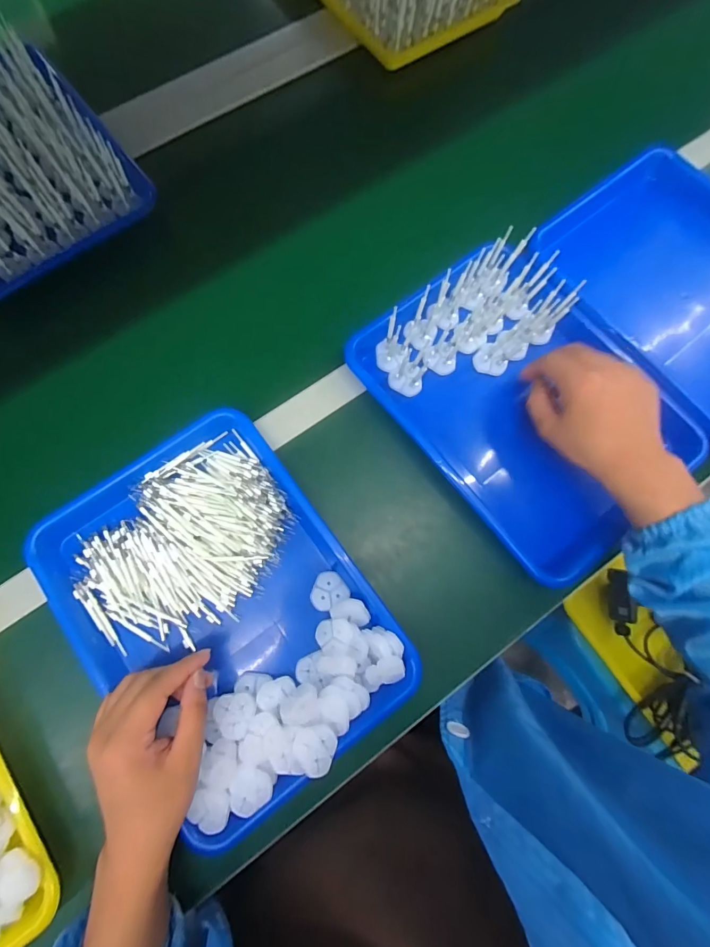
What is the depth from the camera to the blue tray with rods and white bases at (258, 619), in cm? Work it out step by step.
Edge pixels: (102, 481), (298, 790)
True size across the line of sight: about 35.0 cm
Size in pixels = sqrt((298 - 102)^2 + (790 - 481)^2) = 366 px
Focal length: about 410 px
Depth = focal length * true size / size in pixels = 410 * 35.0 / 366 = 39.2 cm
